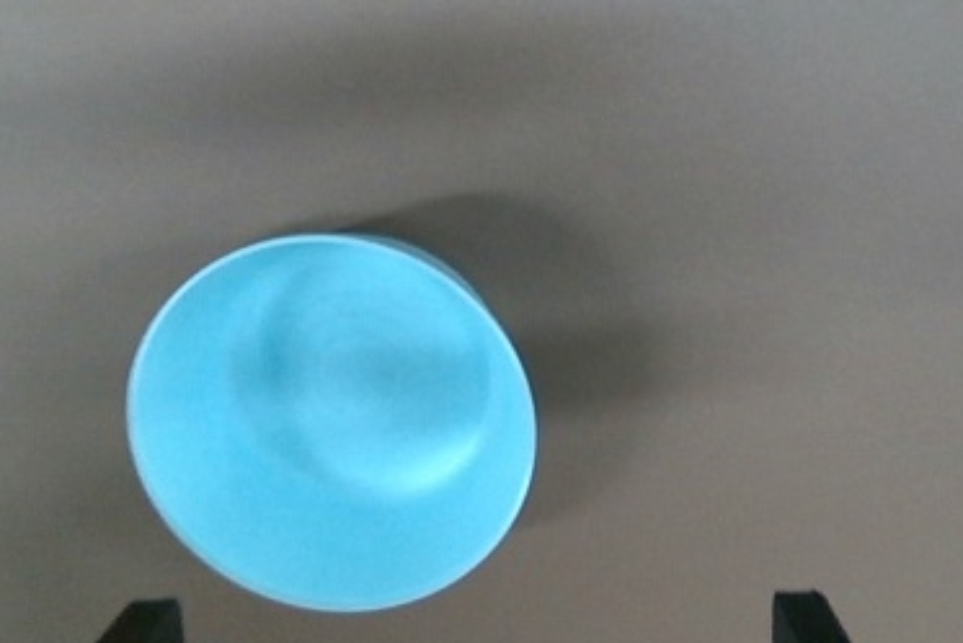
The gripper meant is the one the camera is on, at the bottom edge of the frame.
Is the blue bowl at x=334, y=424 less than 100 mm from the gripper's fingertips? nope
